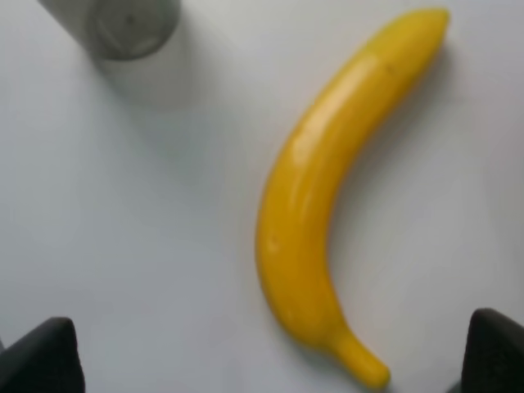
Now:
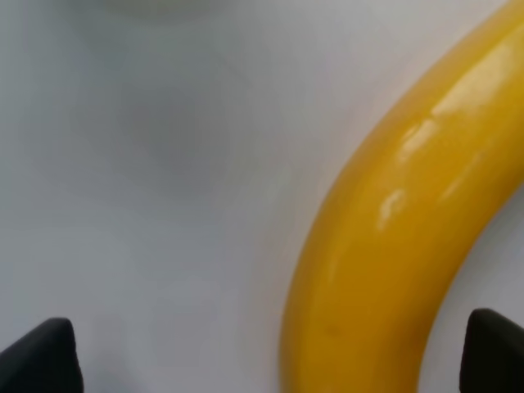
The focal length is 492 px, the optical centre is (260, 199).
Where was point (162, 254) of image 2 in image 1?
[190, 230]
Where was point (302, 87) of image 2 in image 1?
[251, 132]
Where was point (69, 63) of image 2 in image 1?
[131, 139]
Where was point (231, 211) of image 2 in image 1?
[224, 202]
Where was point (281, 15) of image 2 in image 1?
[235, 98]
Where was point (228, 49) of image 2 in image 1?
[210, 119]
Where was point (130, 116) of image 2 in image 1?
[165, 161]
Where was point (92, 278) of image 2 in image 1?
[155, 248]
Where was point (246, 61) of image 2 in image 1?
[221, 124]
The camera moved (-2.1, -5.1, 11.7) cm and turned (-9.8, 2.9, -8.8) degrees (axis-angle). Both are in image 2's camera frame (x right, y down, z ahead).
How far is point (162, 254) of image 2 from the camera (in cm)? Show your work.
In image 1: (190, 230)
Lens distortion: small
Corrected for the turn = (190, 230) rotated by (9.8, -2.9, 8.8) degrees = (166, 133)
Disparity in y = 133 - 254 = -121 px
Pixels from centre = 133 - 199 = -66 px
Depth = (focal length × move down - pixels from centre × move ahead) / disparity = (492 × (-5.1) - (-66) × 11.7) / (-121) = (-2509.2 - (-772.2)) / (-121) = -1737 / (-121) = 14.4 cm
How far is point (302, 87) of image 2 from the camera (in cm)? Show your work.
In image 1: (251, 132)
Lens distortion: small
Corrected for the turn = (251, 132) rotated by (9.8, -2.9, 8.8) degrees = (243, 41)
Disparity in x = 243 - 302 = -59 px
Pixels from centre = 243 - 260 = -17 px
Depth = (focal length × move right - pixels from centre × move ahead) / disparity = (492 × (-2.1) - (-17) × 11.7) / (-59) = (-1033.2 - (-198.9)) / (-59) = -834.3 / (-59) = 14.1 cm
